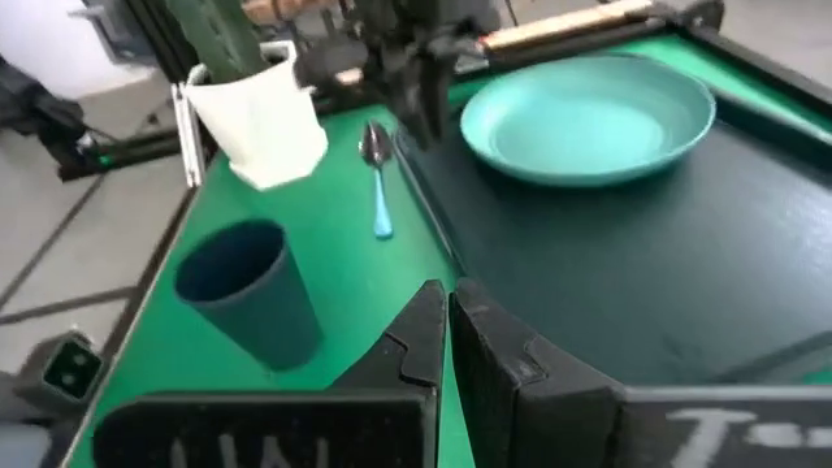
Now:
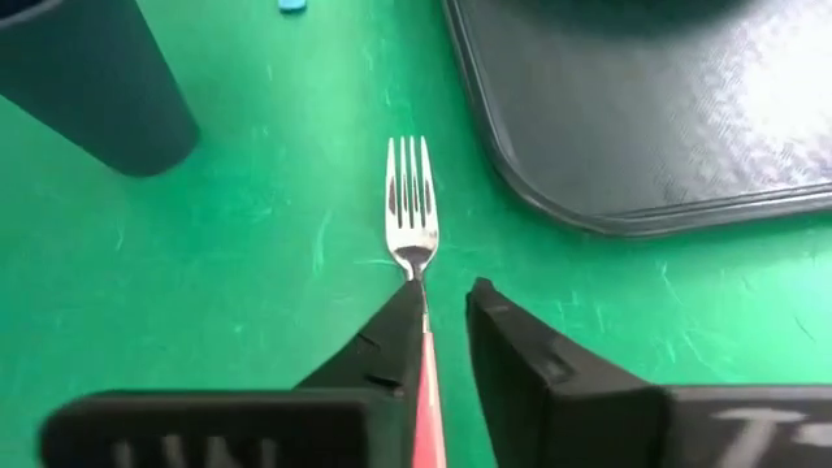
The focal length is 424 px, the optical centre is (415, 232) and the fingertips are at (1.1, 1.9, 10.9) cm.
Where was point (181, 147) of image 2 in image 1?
[311, 346]
